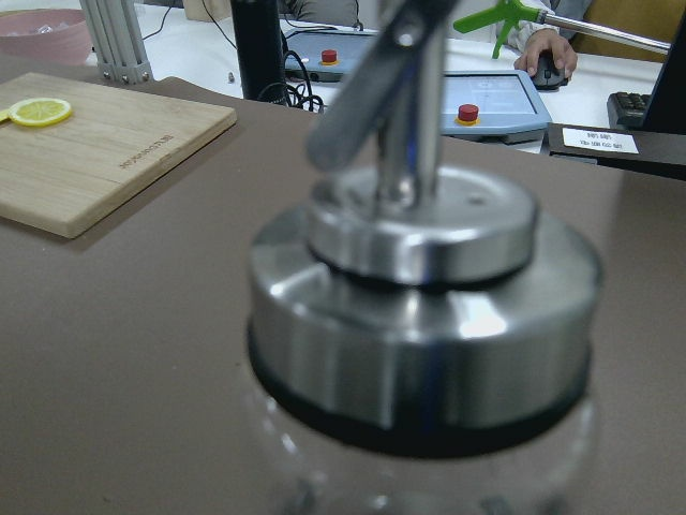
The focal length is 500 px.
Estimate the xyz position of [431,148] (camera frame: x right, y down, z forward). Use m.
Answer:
(0.028, -0.035, 0.161)

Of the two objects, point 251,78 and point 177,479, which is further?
point 251,78

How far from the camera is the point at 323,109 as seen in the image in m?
0.772

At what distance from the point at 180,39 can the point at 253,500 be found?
1.192m

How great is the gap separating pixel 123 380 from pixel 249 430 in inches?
3.41

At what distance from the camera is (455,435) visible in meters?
0.180

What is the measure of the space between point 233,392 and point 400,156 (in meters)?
0.186

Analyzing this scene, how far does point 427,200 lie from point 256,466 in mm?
164

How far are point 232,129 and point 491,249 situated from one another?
0.437 meters

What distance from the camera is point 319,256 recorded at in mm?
187

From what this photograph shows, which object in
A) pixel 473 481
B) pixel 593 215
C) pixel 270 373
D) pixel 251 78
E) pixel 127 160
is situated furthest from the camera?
pixel 251 78

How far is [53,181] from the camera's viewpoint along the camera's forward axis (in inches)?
17.40

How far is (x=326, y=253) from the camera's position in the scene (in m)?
0.182

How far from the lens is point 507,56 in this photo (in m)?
1.023

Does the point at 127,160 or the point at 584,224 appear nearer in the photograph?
the point at 584,224

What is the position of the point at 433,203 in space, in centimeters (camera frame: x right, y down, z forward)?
(3.2, -1.9, 18.0)

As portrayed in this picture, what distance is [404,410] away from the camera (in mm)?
171

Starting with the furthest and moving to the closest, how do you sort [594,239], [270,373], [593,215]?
1. [593,215]
2. [594,239]
3. [270,373]

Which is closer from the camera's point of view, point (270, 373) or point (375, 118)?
point (375, 118)

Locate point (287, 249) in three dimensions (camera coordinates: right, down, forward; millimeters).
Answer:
(-24, -3, 211)

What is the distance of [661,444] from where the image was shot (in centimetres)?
25.6

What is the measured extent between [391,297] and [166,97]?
0.512 meters

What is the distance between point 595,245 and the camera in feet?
1.259
